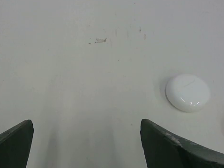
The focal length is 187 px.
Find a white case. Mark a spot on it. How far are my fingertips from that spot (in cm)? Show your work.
Where the fingertips would meet: at (86, 123), depth ~ 14.9 cm
White case: at (187, 92), depth ~ 21.7 cm
Ahead = object depth - fingertip depth = 21.7 - 14.9 = 6.8 cm
Right of the fingertips ~ 11.8 cm
Down from the fingertips ~ -2.7 cm
Distance = sqrt(ahead**2 + right**2 + down**2) = sqrt(6.8**2 + 11.8**2 + (-2.7)**2) = 13.9 cm
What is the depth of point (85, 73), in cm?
24.5
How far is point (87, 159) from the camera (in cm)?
19.2
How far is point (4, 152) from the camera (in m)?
0.097
